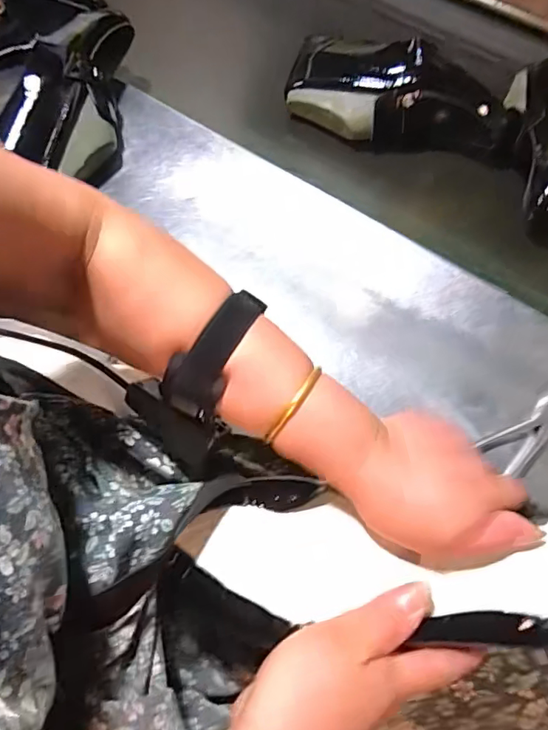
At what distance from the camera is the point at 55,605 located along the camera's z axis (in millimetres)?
263

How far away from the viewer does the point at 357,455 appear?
29.6 cm

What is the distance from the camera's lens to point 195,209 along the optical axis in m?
0.575

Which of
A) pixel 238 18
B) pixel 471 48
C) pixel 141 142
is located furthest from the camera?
pixel 238 18

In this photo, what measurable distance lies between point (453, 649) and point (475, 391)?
25.6 centimetres

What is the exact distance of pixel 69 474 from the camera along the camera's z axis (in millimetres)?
326

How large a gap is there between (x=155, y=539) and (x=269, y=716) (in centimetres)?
10.9

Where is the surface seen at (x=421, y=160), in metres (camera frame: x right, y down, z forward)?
(0.193, -0.269, 0.650)

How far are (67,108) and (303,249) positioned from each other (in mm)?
299

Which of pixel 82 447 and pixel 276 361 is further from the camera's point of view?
pixel 82 447

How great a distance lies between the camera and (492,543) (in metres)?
0.303

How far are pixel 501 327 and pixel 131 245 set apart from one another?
0.387 meters

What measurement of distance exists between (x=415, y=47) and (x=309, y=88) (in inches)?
5.40

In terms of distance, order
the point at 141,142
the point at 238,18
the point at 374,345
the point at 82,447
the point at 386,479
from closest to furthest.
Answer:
the point at 386,479, the point at 82,447, the point at 374,345, the point at 141,142, the point at 238,18

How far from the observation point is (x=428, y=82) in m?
0.641

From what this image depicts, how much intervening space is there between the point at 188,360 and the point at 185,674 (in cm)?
21.7

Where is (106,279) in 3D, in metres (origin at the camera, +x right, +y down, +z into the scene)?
(-0.093, -0.048, 0.285)

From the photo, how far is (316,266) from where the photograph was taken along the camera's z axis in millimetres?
552

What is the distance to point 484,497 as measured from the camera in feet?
1.012

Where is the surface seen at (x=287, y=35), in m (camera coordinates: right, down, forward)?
(0.029, -0.696, 1.025)

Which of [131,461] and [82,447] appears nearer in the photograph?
[82,447]

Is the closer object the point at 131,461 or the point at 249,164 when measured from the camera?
the point at 131,461

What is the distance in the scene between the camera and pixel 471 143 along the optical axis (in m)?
0.628
